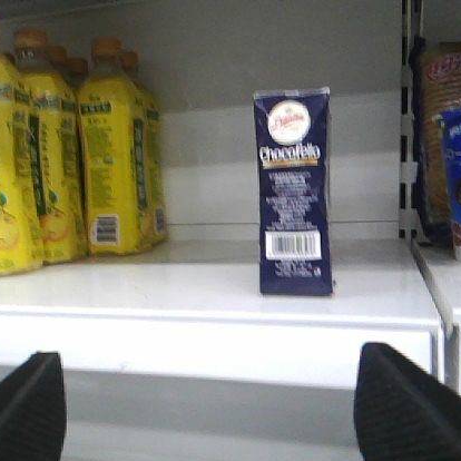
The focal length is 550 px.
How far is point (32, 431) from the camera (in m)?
0.100
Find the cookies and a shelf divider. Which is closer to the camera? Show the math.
Cookies: at (295, 189), depth: about 30.8 cm
Shelf divider: at (406, 146), depth: about 56.9 cm
Comparison: 30.8 < 56.9
Answer: cookies
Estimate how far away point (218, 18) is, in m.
0.603
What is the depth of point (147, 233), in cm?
57.5
